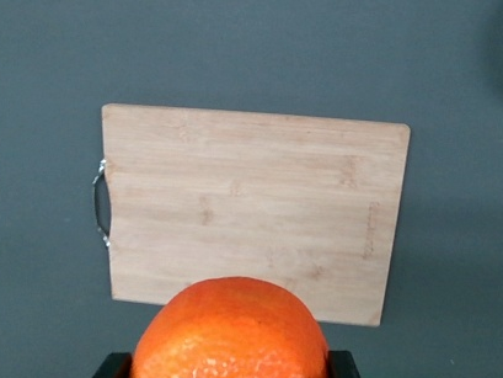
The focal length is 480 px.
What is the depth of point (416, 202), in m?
0.528
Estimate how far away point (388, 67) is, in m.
0.486
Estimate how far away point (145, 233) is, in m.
0.559
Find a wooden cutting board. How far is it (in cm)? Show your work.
Pixel: (285, 200)
Edge pixels: (110, 201), (395, 225)
Span in the image = √((395 − 110)² + (225 − 201)²) = 286 px
True span ≈ 32.5 cm
Depth = focal length × true span ÷ span in the image = 480 × 32.5 ÷ 286 = 54.5 cm
